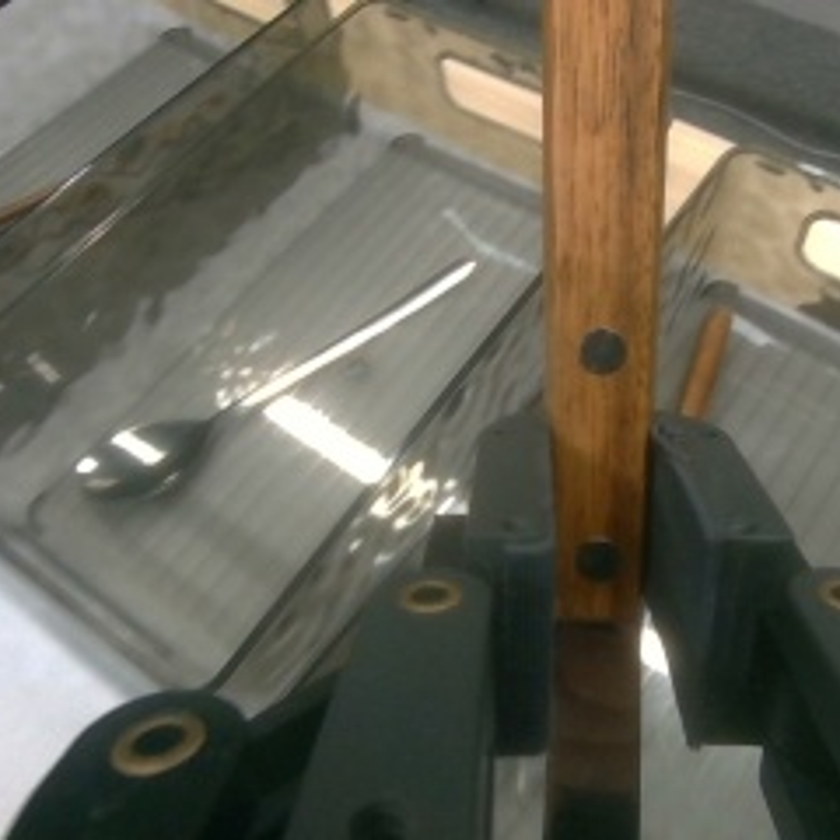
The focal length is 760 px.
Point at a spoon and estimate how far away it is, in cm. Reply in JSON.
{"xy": [138, 463], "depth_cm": 29.8}
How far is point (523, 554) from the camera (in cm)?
7.0
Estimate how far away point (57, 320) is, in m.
0.305
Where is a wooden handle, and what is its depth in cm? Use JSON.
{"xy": [607, 36], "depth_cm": 7.4}
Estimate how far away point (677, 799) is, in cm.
24.6
